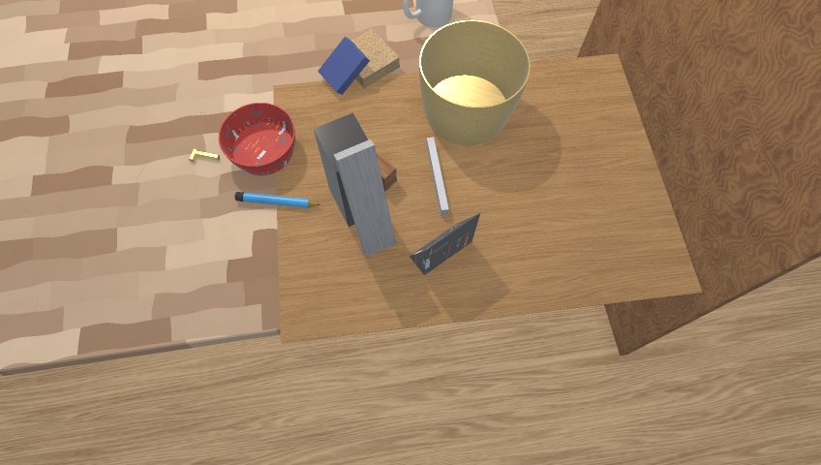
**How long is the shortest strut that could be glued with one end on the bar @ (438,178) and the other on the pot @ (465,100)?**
Approximately 1.4 centimeters

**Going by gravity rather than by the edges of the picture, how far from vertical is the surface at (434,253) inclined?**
Approximately 0 degrees

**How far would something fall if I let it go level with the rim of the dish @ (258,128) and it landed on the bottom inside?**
Approximately 3.9 centimeters

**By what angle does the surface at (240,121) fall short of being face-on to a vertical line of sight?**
Approximately 77 degrees

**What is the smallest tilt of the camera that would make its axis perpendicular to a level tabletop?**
Approximately 24 degrees

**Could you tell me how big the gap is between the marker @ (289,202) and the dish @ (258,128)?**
Approximately 3.1 centimeters

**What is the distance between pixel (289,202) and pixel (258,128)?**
Approximately 14.9 centimeters

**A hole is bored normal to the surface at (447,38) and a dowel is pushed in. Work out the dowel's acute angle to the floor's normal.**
Approximately 87 degrees

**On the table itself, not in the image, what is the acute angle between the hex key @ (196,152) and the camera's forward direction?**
Approximately 79 degrees

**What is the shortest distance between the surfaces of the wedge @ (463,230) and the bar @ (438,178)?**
Approximately 1.9 centimeters

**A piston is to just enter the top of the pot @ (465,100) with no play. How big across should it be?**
Approximately 15.5 centimeters

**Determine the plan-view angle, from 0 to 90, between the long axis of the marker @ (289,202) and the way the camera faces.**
Approximately 85 degrees

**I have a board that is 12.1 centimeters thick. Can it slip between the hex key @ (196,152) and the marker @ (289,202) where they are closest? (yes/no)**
No

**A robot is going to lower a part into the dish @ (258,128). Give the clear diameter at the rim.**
Approximately 11.0 centimeters

